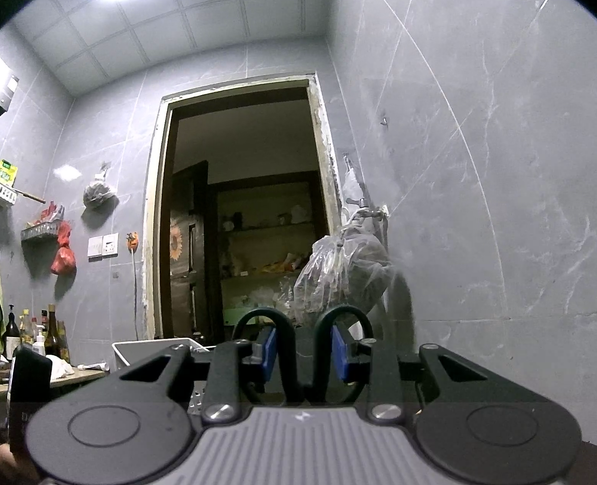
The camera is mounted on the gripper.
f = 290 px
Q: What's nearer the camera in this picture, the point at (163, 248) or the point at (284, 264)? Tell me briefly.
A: The closer one is the point at (163, 248).
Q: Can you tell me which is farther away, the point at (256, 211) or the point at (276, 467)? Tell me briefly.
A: The point at (256, 211) is more distant.
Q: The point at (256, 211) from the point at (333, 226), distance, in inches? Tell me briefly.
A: I get 58.2 in.
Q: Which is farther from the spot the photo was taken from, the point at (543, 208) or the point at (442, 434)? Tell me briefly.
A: The point at (543, 208) is the farther one.
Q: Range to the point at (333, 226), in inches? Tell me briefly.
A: About 39.9 in.
